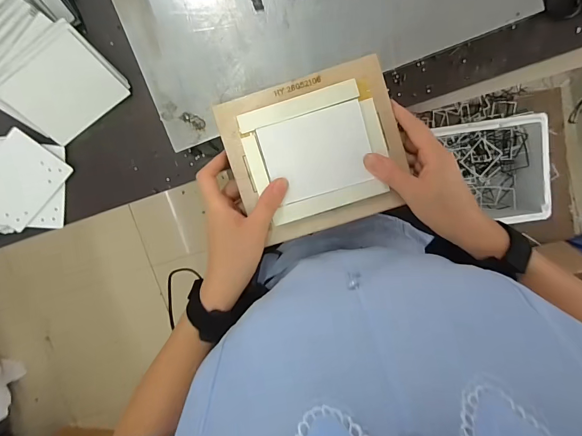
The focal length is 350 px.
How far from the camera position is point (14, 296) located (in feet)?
4.90

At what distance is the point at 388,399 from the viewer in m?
0.22

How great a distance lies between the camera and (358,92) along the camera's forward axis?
0.34 meters

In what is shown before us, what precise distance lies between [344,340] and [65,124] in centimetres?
38.4

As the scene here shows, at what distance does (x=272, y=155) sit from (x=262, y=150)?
12mm

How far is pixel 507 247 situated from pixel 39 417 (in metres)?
1.95

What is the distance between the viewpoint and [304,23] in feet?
1.17

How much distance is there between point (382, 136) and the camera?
349 mm

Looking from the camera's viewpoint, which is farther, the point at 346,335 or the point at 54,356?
the point at 54,356

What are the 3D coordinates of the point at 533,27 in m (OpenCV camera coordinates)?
(0.276, -0.217, 0.378)

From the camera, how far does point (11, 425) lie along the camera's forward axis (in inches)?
60.15

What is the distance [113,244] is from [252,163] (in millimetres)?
1339

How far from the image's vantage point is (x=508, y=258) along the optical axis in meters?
0.33

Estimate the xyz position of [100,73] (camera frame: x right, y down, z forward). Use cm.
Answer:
(-21.0, -15.9, 36.9)

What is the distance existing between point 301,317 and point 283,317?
0.02 metres

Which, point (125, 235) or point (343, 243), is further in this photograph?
point (125, 235)

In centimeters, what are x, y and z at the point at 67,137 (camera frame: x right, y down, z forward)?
(-26.4, -9.6, 40.3)

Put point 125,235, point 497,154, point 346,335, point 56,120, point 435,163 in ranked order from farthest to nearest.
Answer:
point 125,235 → point 497,154 → point 56,120 → point 435,163 → point 346,335

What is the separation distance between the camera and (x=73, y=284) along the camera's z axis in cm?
150.6

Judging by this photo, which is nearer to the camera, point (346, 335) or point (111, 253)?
point (346, 335)

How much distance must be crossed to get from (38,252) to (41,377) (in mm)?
552

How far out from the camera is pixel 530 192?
1156 mm

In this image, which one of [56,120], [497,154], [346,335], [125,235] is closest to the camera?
[346,335]
